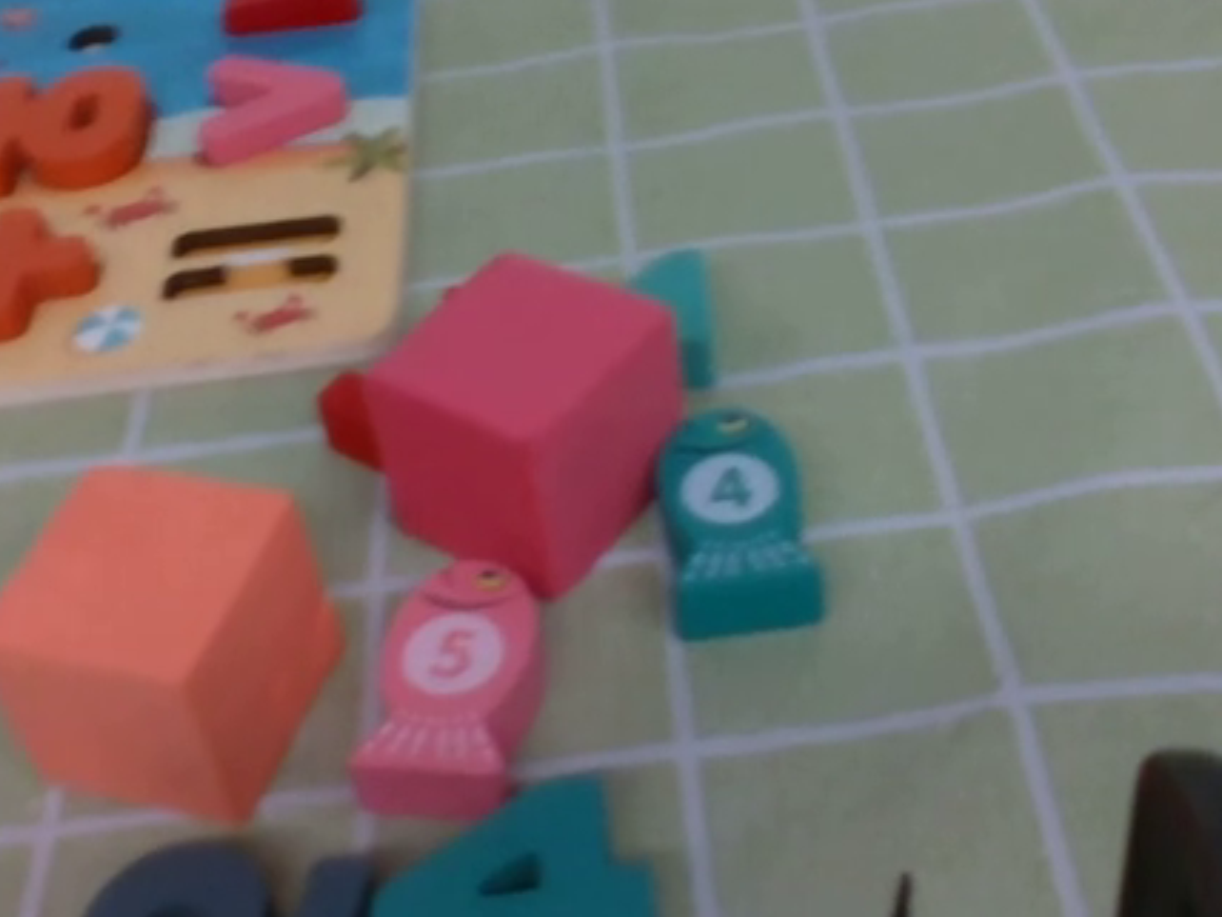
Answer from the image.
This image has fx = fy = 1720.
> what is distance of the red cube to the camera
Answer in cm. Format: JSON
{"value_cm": 26.3}
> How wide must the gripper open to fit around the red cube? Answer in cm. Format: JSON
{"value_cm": 6.0}
